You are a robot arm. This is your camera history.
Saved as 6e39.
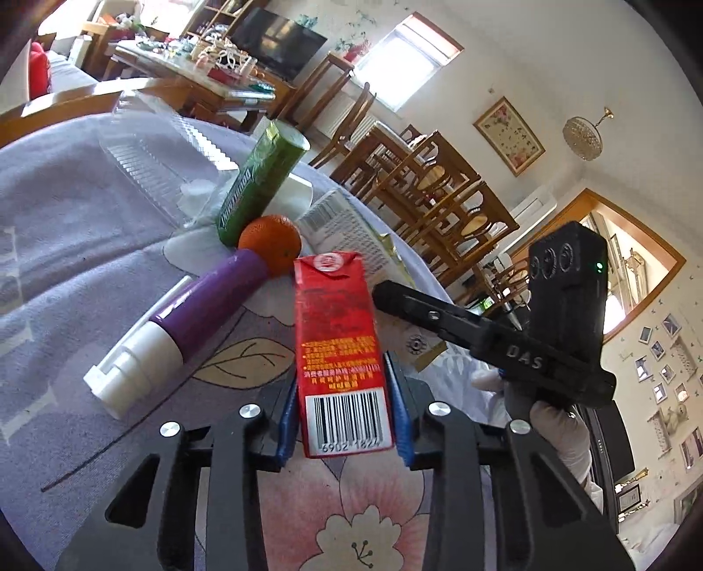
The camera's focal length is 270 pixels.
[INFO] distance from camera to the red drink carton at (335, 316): 10.5 cm
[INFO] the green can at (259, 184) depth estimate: 14.3 cm
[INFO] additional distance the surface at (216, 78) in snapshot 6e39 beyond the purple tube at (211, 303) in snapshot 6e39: 107.7 cm
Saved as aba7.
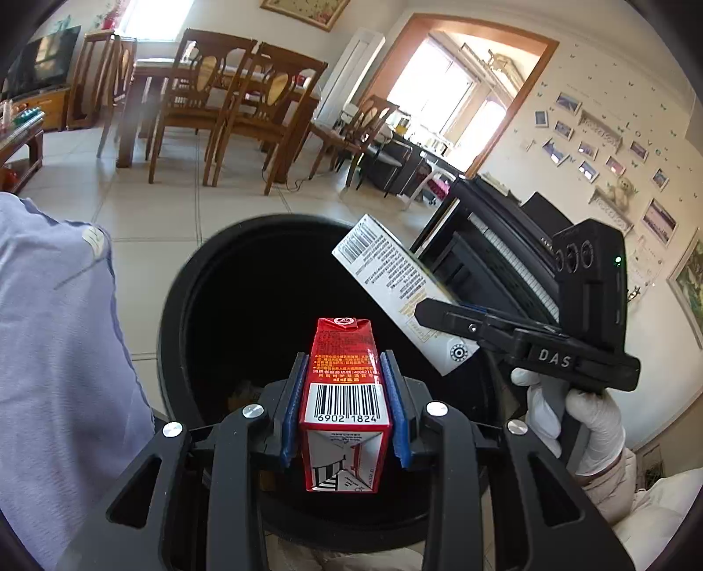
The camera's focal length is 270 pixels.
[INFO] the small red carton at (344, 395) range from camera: 9.7 cm
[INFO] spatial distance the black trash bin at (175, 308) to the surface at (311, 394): 9.2 cm
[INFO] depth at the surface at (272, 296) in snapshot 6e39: 16.2 cm
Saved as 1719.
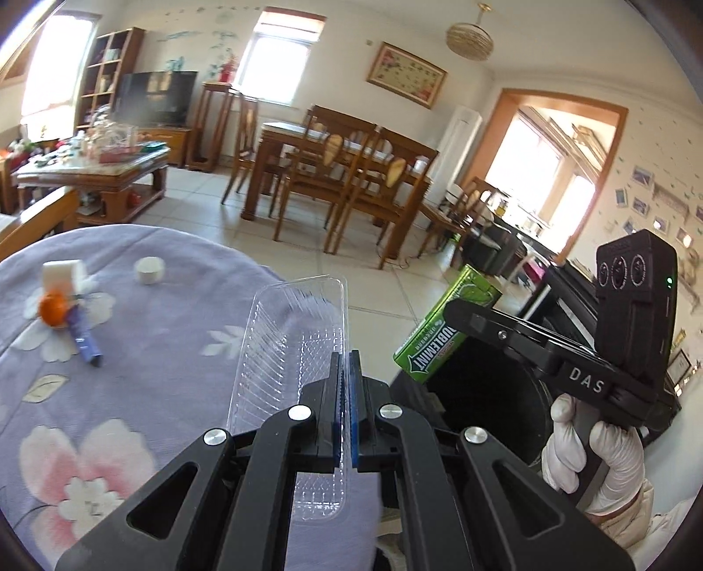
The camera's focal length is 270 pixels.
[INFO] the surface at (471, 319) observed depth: 15.4 cm
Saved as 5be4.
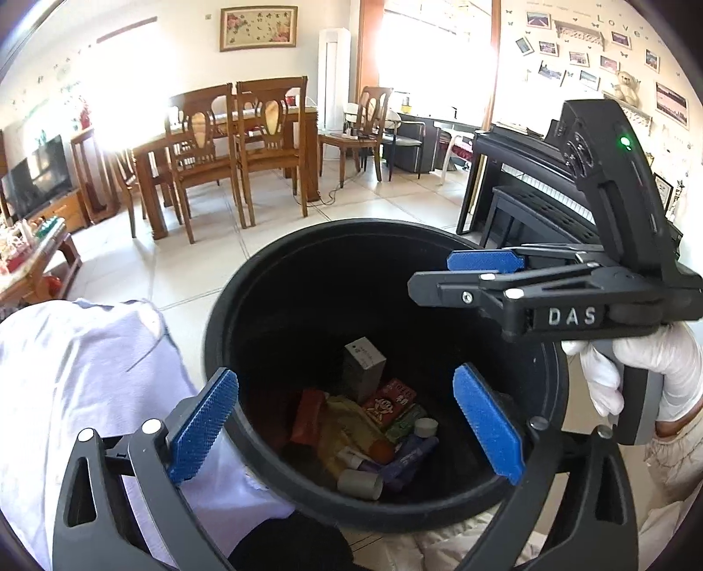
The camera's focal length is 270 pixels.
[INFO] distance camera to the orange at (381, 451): 35.7 cm
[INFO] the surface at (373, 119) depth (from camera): 230.2 cm
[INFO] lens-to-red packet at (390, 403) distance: 40.5 cm
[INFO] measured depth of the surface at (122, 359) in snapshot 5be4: 15.4 cm
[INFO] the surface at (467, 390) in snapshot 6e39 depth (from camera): 25.1 cm
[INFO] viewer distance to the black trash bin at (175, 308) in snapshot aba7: 12.9 cm
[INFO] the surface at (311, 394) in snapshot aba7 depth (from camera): 9.6 cm
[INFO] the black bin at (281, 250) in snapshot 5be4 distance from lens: 24.0 cm
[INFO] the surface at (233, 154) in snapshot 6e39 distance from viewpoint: 22.1 cm
